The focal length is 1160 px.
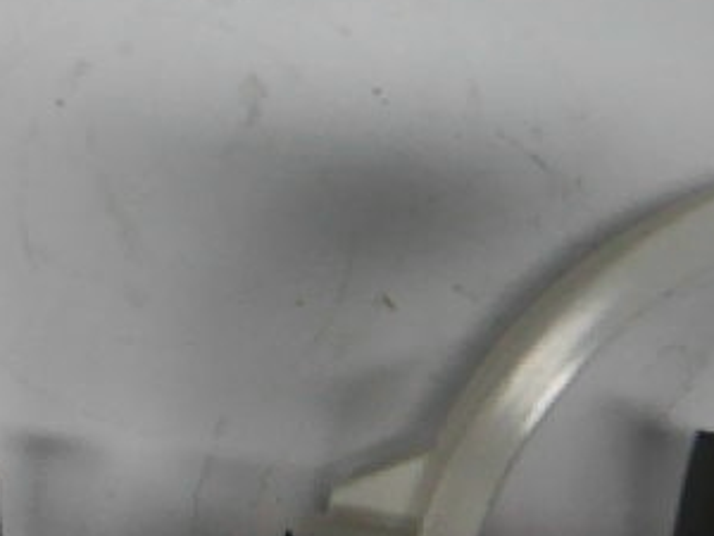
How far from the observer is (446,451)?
5.03 inches

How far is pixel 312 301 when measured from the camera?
142 millimetres

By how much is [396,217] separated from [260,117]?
0.81 inches

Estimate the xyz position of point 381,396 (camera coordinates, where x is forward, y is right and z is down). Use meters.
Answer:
(0.142, 0.003, 0.016)

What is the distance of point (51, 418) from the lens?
14.2 cm

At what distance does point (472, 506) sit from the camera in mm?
125

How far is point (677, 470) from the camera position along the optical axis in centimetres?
14.2

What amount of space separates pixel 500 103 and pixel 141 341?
0.172ft

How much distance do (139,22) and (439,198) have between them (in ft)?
0.14

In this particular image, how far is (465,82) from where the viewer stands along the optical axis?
0.467 ft

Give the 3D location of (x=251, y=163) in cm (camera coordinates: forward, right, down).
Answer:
(14.2, -1.3, -1.3)

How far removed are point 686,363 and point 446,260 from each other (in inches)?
1.24

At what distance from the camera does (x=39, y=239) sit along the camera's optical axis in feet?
0.47

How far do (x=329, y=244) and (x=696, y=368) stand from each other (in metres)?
0.05

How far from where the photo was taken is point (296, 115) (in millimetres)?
142

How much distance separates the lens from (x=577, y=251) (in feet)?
0.47

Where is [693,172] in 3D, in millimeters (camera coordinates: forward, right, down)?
(143, 41, -12)

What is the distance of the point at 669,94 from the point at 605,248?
2.2cm
